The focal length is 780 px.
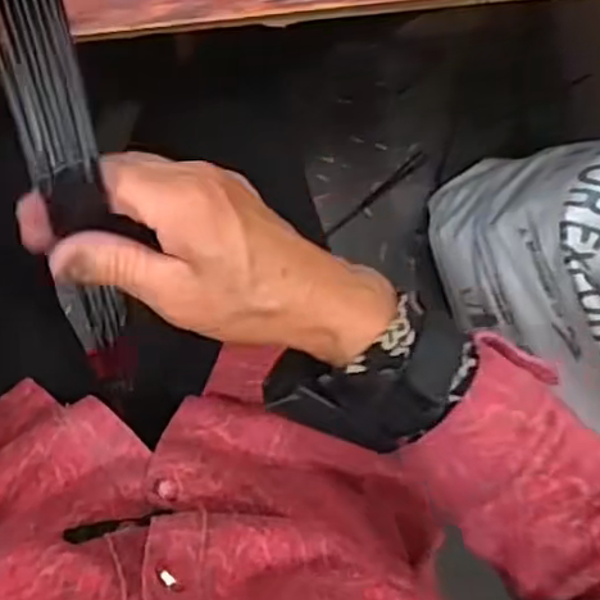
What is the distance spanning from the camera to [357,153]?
1160mm

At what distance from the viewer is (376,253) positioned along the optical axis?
1.194 metres

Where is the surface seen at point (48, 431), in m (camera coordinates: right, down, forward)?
(-0.154, 0.079, 0.468)

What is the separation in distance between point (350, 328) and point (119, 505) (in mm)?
172

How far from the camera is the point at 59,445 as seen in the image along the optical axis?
0.461 m

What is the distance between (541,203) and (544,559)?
1.907 feet

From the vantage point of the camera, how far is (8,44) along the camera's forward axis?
12.56 inches

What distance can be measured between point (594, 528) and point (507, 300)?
0.638 m

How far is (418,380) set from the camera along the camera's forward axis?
33.6cm

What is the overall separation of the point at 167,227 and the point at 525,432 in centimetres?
17.3

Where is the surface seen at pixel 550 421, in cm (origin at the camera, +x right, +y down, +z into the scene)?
(10.3, 4.9, 35.4)

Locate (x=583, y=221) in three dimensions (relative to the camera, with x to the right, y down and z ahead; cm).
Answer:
(28.0, -8.3, 82.8)

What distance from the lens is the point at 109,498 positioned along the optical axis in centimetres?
42.0

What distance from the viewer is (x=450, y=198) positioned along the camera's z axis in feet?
3.635

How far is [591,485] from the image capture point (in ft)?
1.153

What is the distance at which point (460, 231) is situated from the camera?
1038 millimetres
